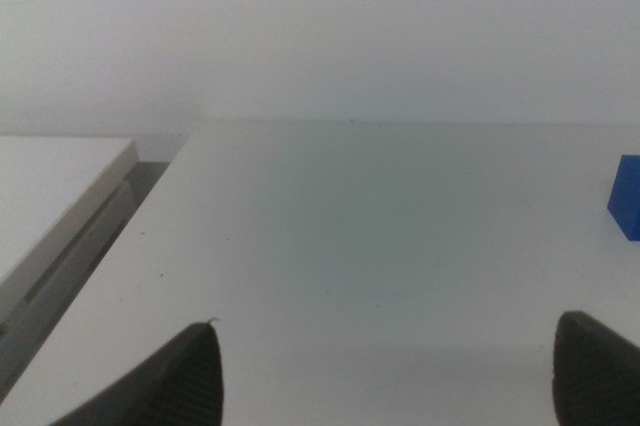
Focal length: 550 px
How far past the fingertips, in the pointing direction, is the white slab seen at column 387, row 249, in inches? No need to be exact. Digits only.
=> 11
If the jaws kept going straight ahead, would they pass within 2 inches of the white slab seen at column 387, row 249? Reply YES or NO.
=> NO.
